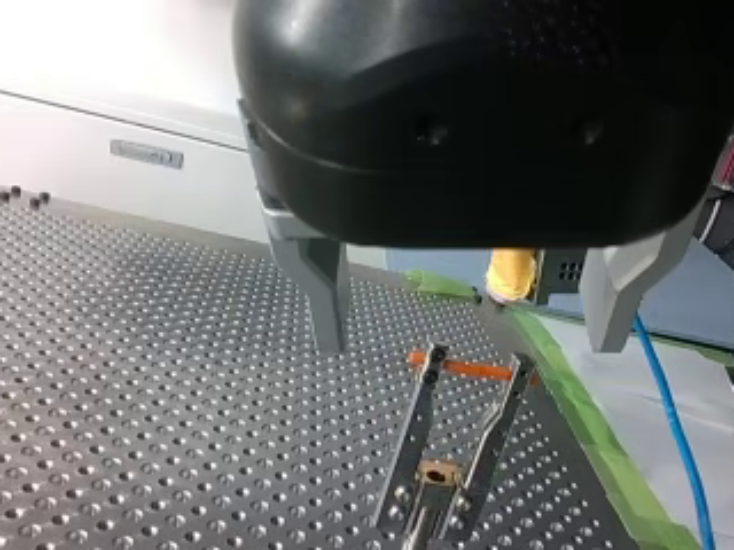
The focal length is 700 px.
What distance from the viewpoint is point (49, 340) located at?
497mm

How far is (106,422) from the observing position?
1.367 ft

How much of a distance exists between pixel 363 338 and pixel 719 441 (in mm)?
355

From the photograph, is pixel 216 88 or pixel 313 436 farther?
pixel 216 88

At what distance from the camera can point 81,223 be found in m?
0.749

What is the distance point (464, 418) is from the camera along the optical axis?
0.528 meters

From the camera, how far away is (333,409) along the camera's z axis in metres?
0.497

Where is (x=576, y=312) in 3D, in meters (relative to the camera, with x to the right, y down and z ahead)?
(0.273, 0.049, 0.890)

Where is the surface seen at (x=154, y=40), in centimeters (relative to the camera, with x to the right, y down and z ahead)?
(-36.2, -40.2, 124.4)

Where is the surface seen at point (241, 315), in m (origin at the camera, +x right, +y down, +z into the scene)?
(-0.109, 0.035, 0.618)

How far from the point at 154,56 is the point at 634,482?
42.48 inches

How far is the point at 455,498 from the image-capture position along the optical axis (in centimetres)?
21.4

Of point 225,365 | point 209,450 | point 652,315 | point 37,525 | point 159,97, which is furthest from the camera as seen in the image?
point 159,97

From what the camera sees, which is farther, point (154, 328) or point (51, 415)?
point (154, 328)

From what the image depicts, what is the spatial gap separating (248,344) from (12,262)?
216mm

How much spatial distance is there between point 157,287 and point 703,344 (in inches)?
27.83

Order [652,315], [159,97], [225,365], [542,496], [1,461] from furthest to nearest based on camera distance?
[159,97], [652,315], [225,365], [542,496], [1,461]

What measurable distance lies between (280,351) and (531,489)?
0.739ft

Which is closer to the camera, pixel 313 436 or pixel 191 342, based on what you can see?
pixel 313 436

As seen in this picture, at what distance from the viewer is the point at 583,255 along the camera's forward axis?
0.272m

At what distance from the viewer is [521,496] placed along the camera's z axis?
44.2cm

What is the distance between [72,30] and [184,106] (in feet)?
0.677

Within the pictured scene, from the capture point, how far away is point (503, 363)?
66.2cm
